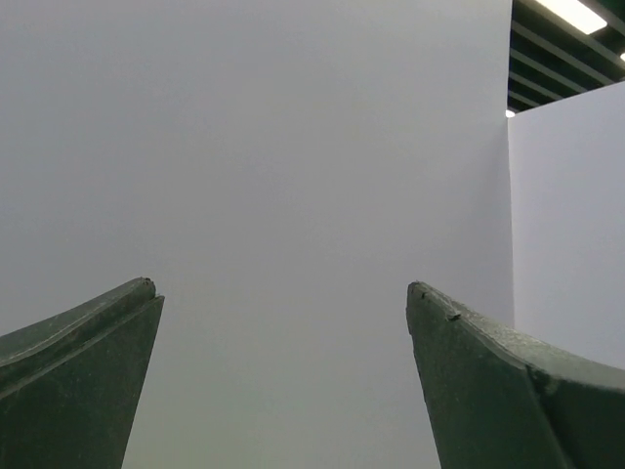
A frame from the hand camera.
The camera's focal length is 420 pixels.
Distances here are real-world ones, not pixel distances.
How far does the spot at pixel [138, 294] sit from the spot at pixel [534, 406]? 4.2in
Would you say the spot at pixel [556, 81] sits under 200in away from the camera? Yep
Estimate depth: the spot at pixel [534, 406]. Estimated at 2.7in.
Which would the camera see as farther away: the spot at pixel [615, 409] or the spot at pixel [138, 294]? The more distant is the spot at pixel [138, 294].
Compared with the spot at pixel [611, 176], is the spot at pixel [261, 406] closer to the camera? Yep
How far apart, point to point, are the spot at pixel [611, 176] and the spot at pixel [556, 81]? Close to 115.5in.
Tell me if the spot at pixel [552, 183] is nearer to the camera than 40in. Yep
